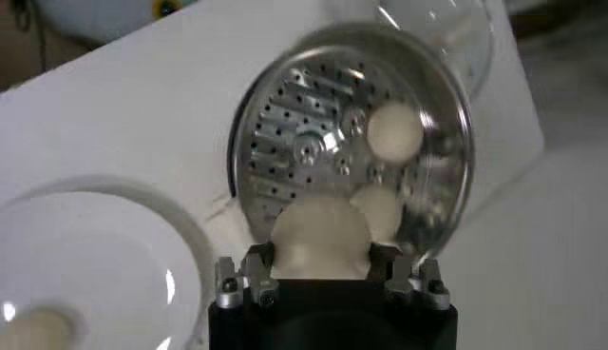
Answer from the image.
The range from the camera to the tray at 313,124 is 38 cm.
How much farther the spot at 507,80 is than the spot at 429,181 from the camera: 25 cm.
The scene depth at the spot at 340,331 is 13 cm.
The spot at 129,36 and the spot at 267,171 differ in depth, and the closer of them is the spot at 267,171.
